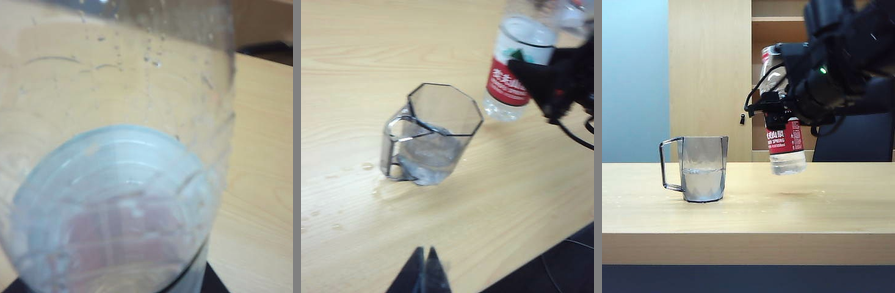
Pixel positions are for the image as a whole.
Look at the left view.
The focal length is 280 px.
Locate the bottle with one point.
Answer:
(112,202)

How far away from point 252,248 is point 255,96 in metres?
0.326

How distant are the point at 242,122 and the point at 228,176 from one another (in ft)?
0.437

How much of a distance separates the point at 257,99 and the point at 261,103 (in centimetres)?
1.4

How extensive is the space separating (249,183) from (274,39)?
3.426ft

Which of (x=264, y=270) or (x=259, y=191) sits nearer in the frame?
(x=264, y=270)

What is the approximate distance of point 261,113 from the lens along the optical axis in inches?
18.14

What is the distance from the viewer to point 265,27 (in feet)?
3.732

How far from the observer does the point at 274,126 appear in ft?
1.421

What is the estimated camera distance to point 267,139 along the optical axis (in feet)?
1.319

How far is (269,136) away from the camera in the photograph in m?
0.410

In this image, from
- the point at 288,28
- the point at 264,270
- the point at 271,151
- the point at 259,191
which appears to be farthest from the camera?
the point at 288,28

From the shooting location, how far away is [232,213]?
0.290 m

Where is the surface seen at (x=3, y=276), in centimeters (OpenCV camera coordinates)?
(-11.1, 10.1, 21.8)

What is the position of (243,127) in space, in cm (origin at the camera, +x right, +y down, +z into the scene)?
(14.7, -2.8, 42.1)

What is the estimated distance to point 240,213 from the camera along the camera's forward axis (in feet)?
0.954

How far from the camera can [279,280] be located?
238 mm

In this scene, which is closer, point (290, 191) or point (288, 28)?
point (290, 191)
